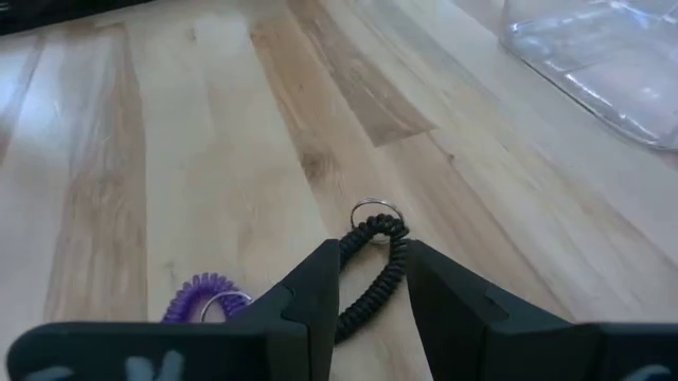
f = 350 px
Q: Tell me whether the hand should shift up or down, as the wrist camera sees it, to point at the black coiled keychain at (380, 259). Answer in JSON.
A: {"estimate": "down"}
Q: how far do the fingers have to go forward to get to the black coiled keychain at (380, 259)
I need it in inches. Answer in JSON.
A: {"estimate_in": 1.6}
Q: What's the left-right separation from the fingertips to the black coiled keychain at (380, 259), in inches? Answer in JSON. Count right as positive.
A: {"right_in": 0.3}
